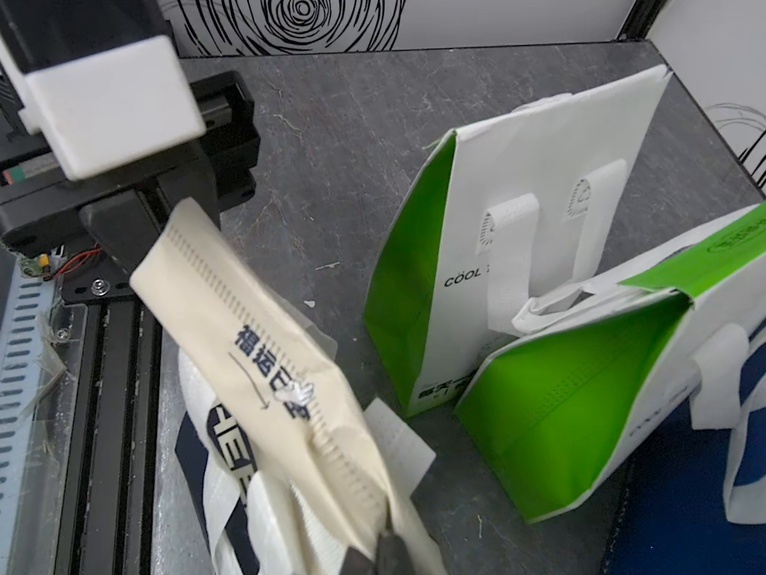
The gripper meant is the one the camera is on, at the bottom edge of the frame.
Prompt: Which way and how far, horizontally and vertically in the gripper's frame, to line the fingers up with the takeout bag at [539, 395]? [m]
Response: The gripper should go 0.101 meters right and 0.096 meters down.

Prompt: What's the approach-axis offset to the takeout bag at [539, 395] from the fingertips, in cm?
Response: Around 17.4 centimeters forward.

